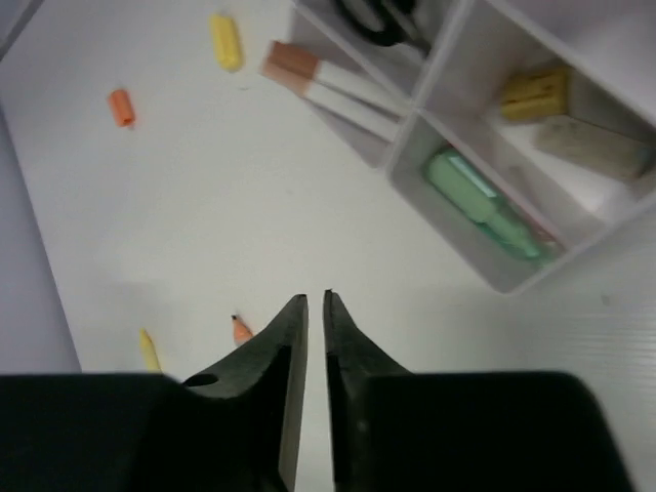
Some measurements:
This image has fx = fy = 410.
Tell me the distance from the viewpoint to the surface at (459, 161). 253 millimeters, roughly.
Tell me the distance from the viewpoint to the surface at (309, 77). 241 millimeters, roughly.
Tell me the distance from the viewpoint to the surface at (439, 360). 319 millimeters, roughly.
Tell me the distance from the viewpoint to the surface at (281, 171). 373 millimeters, roughly.
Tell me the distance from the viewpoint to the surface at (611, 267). 234 millimeters, roughly.
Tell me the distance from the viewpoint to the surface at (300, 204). 369 millimeters, roughly.
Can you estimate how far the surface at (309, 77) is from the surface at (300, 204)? Roughly 142 millimeters in a straight line.
